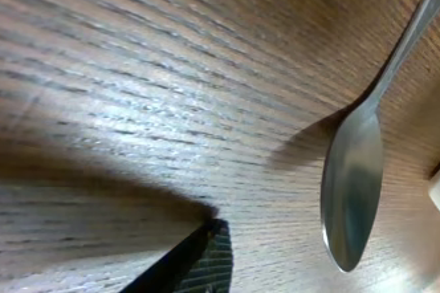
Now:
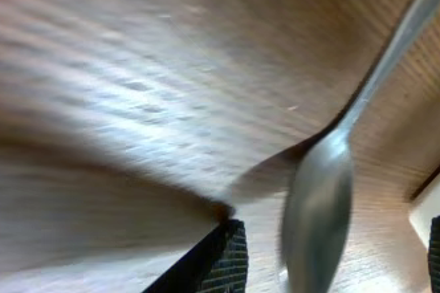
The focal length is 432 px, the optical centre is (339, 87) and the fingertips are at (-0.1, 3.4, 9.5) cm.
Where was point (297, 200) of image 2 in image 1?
[335, 166]
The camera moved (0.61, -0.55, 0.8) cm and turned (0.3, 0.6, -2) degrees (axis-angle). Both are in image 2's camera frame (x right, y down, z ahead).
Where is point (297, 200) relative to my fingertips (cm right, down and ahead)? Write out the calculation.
Match in image 1: (335, 166)
Lens distortion: small
Corrected for the turn = (335, 166) rotated by (-0.3, -0.6, 2) degrees = (328, 168)
Parallax in y = 168 - 200 = -32 px
Pixels from centre = 168 - 87 = 81 px
Depth = (focal length * move down - pixels from centre * move ahead) / parallax = (432 * (-0.55) - 81 * 0.8) / (-32) = (-237.6 - 64.8) / (-32) = -302.4 / (-32) = 9.4 cm
Right of the camera = (x - centre x) * depth / focal length = (297 - 339) * 9.4 / 432 = -0.9 cm
Down from the camera = (y - centre y) * depth / focal length = (200 - 87) * 9.4 / 432 = 2.5 cm
Offset = (right, down, depth) - fingertips = (-0.9, 2.5, 9.4) - (-0.1, 3.4, 9.5) = (-0.8, -0.9, -0.1) cm
Between the fingers? yes
